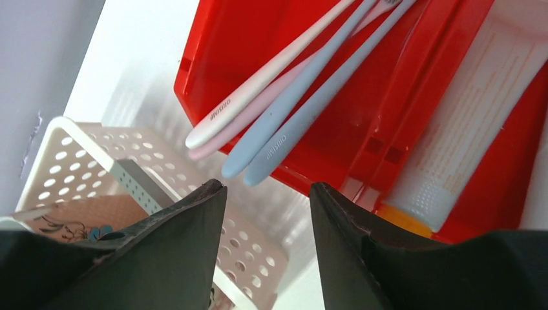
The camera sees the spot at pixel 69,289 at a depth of 4.0 cm.
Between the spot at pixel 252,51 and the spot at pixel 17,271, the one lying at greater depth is the spot at pixel 252,51.
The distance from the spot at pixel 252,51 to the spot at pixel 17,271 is 18.7 cm.
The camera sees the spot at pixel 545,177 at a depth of 13.4 cm.
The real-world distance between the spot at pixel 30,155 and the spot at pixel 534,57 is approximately 48.3 cm.
